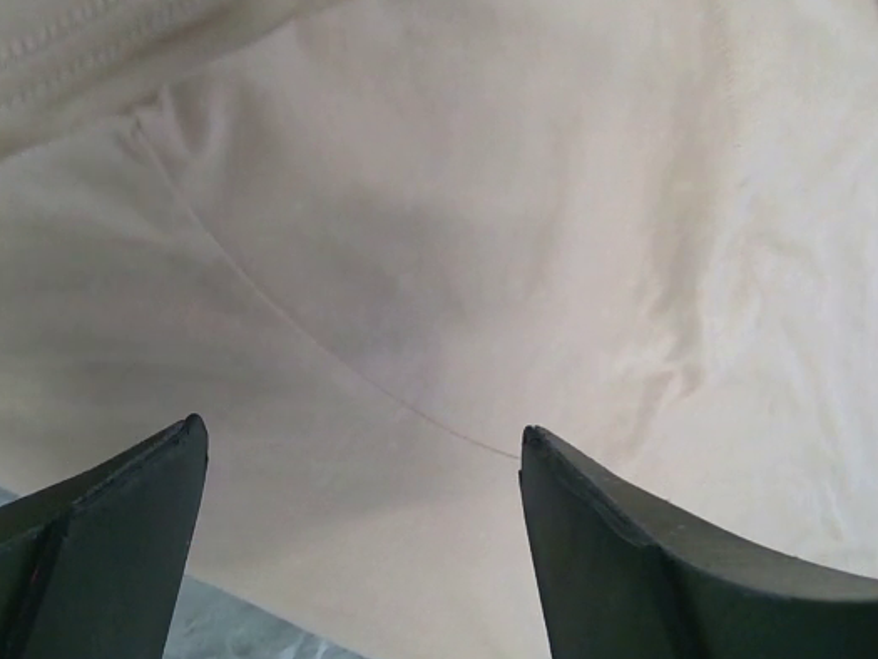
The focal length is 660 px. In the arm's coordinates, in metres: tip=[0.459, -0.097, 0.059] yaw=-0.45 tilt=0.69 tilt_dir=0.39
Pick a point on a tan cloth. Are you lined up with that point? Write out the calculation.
Tan cloth: at (596, 198)
Going straight down, the gripper lands at: (293, 371)
Error right in the image ~ 0.106 m
Error up in the image ~ 0.041 m
Image right, in the arm's axes = (cos(yaw), sin(yaw)) = (cos(-0.45), sin(-0.45)) = (0.900, -0.435)
Image up, in the arm's axes = (-sin(yaw), cos(yaw)) = (0.435, 0.900)
Move = error right * image right + error up * image up = 0.106 * (0.900, -0.435) + 0.041 * (0.435, 0.900) = (0.113, -0.009) m
Goal = tip + move = (0.459, -0.097) + (0.113, -0.009) = (0.572, -0.106) m
Distance to move = sqrt(0.113**2 + (-0.009)**2) = 0.113 m
Lined up (within 0.02 m)? 0.113 >= 0.02, so no
